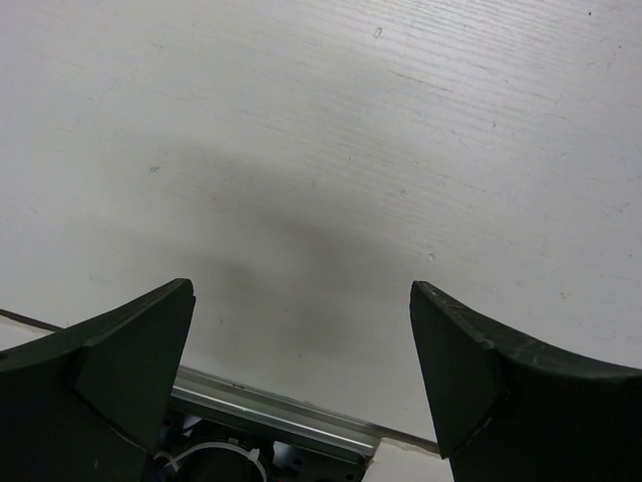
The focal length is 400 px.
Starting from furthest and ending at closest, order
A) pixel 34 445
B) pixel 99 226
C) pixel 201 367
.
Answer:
pixel 201 367, pixel 99 226, pixel 34 445

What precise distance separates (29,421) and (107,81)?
20.4 centimetres

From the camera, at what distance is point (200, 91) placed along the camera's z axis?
0.212 metres

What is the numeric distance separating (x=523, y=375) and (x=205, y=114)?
0.200m

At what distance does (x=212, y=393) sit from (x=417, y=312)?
20.4 centimetres

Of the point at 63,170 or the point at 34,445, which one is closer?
the point at 34,445

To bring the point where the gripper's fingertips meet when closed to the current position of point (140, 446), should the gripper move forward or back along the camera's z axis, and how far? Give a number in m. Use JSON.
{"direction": "back", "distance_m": 0.044}

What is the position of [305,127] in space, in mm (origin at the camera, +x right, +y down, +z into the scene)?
(-4, -64, 213)

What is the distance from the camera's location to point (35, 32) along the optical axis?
21.0 centimetres

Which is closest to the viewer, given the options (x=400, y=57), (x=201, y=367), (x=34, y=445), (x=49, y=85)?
(x=34, y=445)

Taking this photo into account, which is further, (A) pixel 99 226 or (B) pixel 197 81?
(A) pixel 99 226

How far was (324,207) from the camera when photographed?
228mm

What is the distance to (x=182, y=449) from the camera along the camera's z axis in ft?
0.964

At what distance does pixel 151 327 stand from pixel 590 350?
0.259 metres

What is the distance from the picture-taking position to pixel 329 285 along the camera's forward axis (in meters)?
0.245

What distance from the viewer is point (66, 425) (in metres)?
0.074

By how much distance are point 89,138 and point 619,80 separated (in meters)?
0.283

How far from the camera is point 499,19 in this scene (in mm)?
187

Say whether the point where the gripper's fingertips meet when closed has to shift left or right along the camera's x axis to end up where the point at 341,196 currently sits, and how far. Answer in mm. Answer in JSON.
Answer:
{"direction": "right", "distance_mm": 21}

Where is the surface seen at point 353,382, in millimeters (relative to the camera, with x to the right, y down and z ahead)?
(28, 94, 269)

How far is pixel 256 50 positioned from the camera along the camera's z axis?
202 mm

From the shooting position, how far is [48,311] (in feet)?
0.902

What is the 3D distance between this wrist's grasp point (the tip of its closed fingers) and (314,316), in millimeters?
109

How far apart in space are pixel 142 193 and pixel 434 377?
0.195 m

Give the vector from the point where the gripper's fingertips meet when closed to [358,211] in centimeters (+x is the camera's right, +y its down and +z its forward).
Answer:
(3.1, -3.6, 7.7)

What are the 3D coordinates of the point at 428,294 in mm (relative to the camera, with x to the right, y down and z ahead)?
(37, 16, 127)
